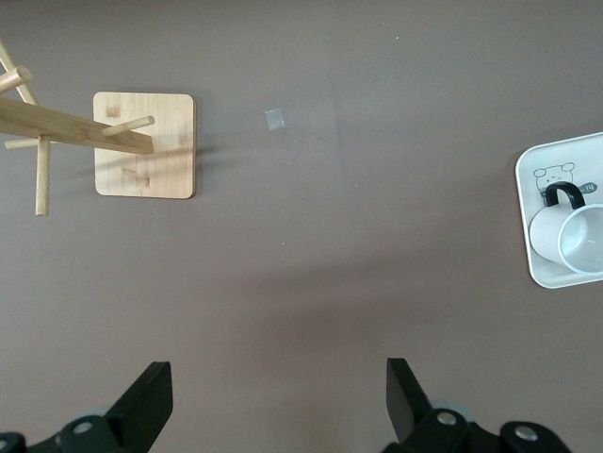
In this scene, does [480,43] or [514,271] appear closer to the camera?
[480,43]

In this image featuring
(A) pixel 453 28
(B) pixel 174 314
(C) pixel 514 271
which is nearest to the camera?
(A) pixel 453 28

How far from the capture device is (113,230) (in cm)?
60.0

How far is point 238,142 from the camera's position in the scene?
1.868 ft

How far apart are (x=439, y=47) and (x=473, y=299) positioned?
387mm

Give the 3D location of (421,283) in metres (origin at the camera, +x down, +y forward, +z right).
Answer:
(0.084, 0.578, 0.186)

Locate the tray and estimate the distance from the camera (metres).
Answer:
(527, 166), 0.546 metres

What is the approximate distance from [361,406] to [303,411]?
3.84 inches

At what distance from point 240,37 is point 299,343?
19.31 inches

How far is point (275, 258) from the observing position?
0.59 m

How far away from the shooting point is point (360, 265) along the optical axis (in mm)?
581

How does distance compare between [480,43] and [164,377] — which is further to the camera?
[480,43]

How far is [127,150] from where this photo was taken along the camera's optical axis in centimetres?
51.4

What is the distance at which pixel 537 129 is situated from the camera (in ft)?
1.77

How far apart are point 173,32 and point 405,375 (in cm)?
60.2

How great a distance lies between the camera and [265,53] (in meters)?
0.55

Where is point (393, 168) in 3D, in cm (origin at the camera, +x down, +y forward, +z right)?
(-9.5, 56.0, 13.6)

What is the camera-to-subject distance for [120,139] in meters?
0.48
